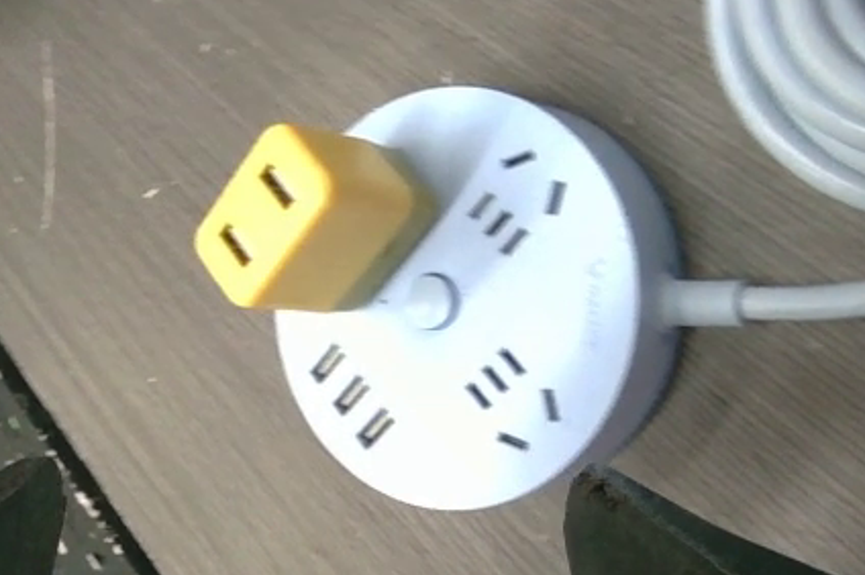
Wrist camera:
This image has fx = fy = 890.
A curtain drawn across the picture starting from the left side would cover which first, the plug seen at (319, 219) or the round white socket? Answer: the plug
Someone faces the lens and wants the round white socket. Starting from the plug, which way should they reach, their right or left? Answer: left
